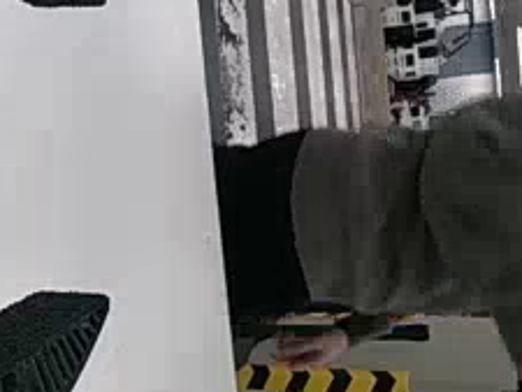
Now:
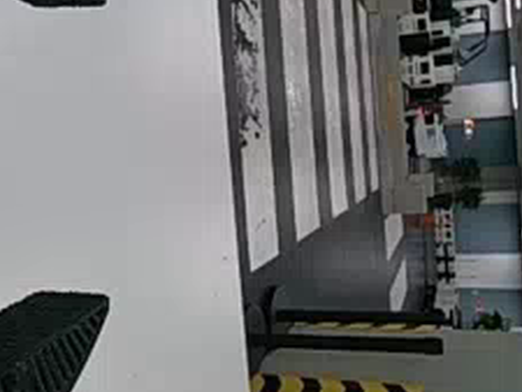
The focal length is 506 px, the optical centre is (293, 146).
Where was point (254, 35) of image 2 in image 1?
[237, 28]
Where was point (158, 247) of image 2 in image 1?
[140, 227]
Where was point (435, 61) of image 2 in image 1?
[419, 53]
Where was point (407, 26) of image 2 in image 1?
[391, 19]
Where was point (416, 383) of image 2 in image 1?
[403, 369]
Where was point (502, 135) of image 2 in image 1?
[486, 126]
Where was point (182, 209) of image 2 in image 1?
[163, 192]
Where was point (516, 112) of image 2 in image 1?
[500, 103]
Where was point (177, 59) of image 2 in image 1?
[156, 43]
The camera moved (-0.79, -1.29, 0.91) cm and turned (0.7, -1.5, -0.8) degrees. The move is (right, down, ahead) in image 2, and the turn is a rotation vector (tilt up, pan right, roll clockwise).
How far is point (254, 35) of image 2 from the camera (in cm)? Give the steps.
In image 1: (237, 28)
Lens distortion: small
Corrected for the turn = (237, 28) rotated by (-0.7, 1.5, 0.8) degrees = (252, 34)
Shift in x = 252 − 254 = -2 px, too small to triangulate
Estimated depth ≈ 273.4 cm
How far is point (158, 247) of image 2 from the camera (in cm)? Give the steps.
In image 1: (140, 227)
Lens distortion: small
Corrected for the turn = (140, 227) rotated by (-0.7, 1.5, 0.8) degrees = (153, 231)
Shift in y = 231 − 247 = -16 px
Pixels from centre = 231 − 146 = 85 px
Depth = (focal length × move down − pixels from centre × move ahead) ÷ shift = (506 × (-1.29) − 85 × 0.91) ÷ (-16) = (-652.74 − 77.35) ÷ (-16) = -730.09 ÷ (-16) = 45.6 cm
